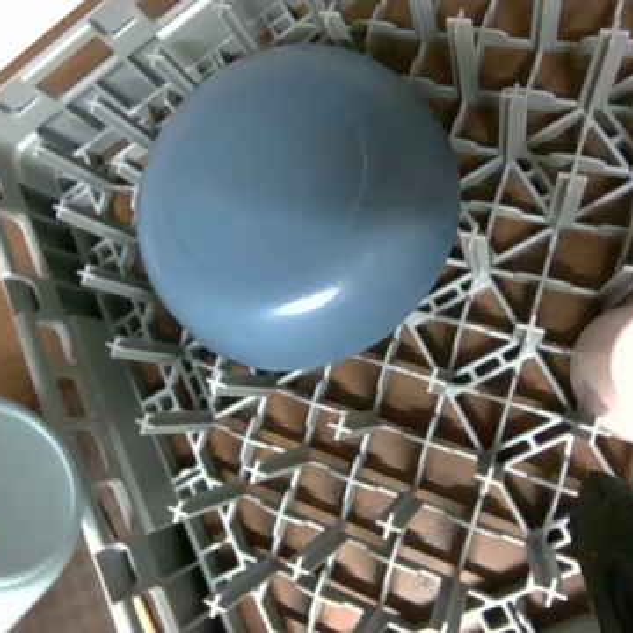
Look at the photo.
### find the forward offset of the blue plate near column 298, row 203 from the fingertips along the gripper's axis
22.4 centimetres or so.

